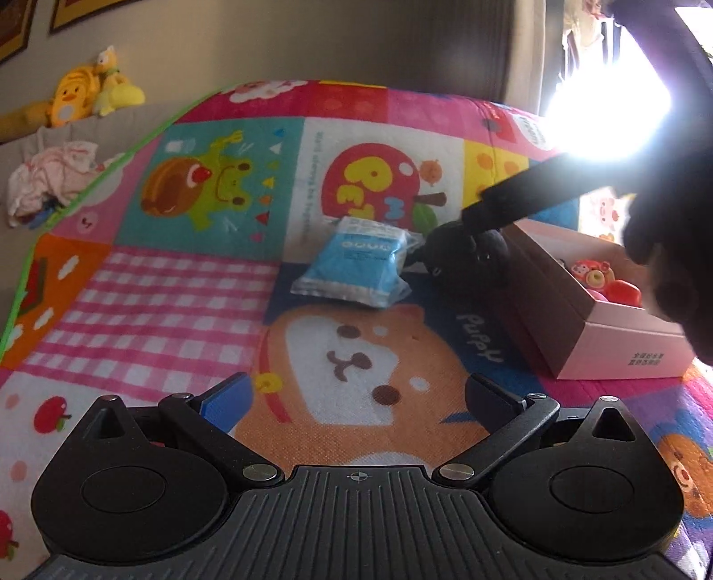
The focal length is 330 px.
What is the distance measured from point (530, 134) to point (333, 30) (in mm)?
936

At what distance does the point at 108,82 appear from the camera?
789mm

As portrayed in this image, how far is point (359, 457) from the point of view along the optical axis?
152 mm

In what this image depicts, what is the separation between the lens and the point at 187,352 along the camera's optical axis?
19.7 centimetres

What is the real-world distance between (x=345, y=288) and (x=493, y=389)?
15.6 centimetres

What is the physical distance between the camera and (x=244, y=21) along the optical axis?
2.772 feet

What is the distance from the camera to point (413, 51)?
97.8cm

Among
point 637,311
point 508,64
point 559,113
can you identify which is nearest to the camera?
point 637,311

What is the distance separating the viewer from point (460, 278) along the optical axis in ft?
0.928

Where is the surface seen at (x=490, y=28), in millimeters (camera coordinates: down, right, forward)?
(-623, 313, 548)

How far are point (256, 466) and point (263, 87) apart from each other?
0.478 m

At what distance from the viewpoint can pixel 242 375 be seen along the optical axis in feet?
0.421

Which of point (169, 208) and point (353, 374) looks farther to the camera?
point (169, 208)

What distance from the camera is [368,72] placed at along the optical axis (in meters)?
1.012

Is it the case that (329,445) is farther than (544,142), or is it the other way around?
(544,142)

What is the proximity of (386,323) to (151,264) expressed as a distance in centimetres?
23.9

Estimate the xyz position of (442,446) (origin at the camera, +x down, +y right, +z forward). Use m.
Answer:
(0.080, 0.045, 0.160)

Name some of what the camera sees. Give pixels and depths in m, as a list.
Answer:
- pink box (624,344): 0.193 m
- colourful cartoon mat (187,295): 0.256 m
- black plush toy (468,254): 0.274 m
